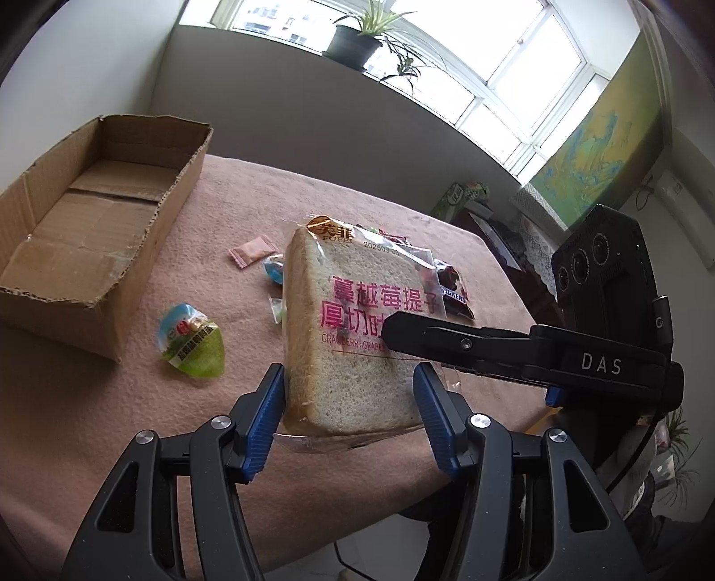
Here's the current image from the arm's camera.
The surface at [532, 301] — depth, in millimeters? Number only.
1390
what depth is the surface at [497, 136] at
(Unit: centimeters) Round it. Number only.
167
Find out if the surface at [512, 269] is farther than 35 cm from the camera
yes
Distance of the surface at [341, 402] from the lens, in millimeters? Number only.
102
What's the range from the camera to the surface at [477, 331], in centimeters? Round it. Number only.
10
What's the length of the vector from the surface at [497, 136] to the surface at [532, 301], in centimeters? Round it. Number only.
132
